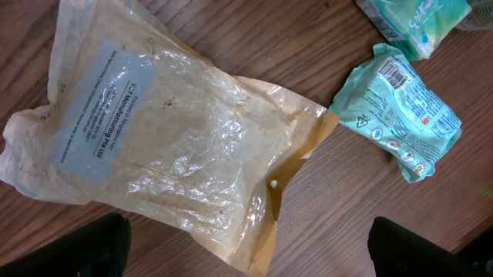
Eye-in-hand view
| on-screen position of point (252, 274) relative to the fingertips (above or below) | below |
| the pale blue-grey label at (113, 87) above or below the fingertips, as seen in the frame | above |
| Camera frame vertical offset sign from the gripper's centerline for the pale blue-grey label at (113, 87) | up |
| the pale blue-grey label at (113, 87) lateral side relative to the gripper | left |
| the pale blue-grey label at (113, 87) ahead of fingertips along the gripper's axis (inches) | 2.7 |
